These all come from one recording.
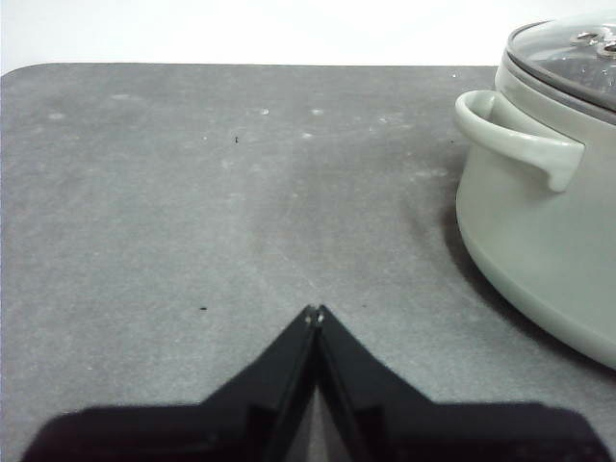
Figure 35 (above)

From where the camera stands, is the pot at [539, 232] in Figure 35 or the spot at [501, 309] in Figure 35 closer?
pot at [539, 232] in Figure 35
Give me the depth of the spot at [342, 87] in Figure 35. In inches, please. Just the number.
24.2
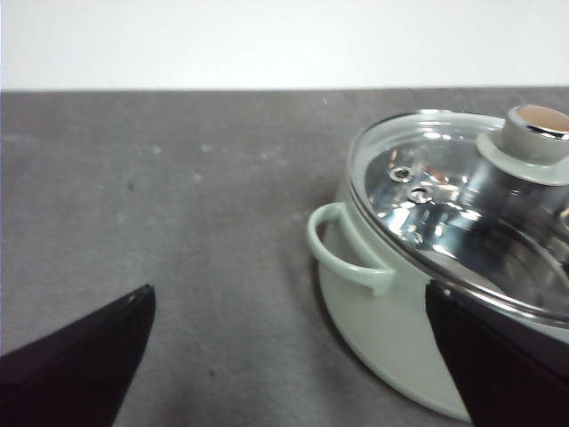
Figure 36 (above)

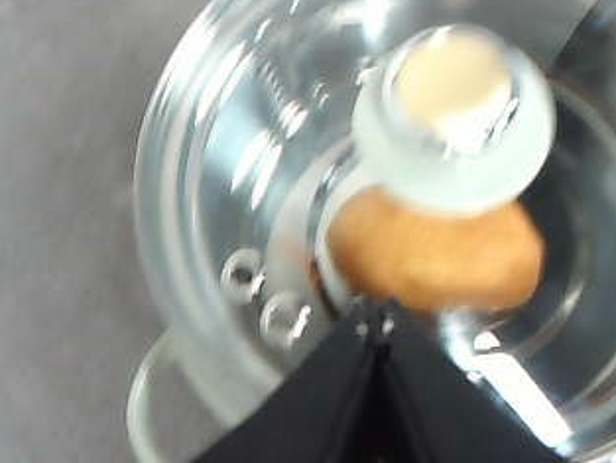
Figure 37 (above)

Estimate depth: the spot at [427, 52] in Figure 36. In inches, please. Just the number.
30.3
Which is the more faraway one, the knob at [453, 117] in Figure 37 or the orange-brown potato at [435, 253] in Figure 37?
orange-brown potato
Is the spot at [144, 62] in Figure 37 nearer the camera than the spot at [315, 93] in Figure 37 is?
No.
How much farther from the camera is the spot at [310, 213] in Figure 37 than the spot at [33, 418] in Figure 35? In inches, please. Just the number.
8.7
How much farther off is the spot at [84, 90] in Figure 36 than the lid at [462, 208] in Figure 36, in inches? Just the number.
9.7
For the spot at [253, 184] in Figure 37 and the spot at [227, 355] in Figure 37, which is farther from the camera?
spot at [253, 184] in Figure 37
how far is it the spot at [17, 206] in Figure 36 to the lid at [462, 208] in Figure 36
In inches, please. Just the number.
18.5
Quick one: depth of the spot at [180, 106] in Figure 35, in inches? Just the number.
21.4
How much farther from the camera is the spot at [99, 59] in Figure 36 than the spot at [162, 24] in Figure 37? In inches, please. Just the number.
4.0
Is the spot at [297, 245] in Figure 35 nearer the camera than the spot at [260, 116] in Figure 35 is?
Yes.
